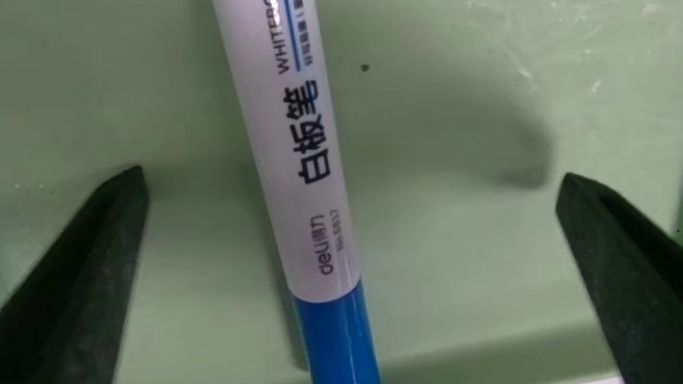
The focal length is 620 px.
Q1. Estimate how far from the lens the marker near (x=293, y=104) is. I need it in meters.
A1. roughly 0.103 m

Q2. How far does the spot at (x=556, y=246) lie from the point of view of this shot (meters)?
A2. roughly 0.146 m

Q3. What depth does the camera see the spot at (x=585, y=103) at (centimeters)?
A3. roughly 12.7 cm

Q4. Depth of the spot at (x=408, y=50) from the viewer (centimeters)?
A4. roughly 11.6 cm

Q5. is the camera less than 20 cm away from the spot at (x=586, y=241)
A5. yes

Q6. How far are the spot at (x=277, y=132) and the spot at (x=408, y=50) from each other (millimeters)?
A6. roughly 30 mm

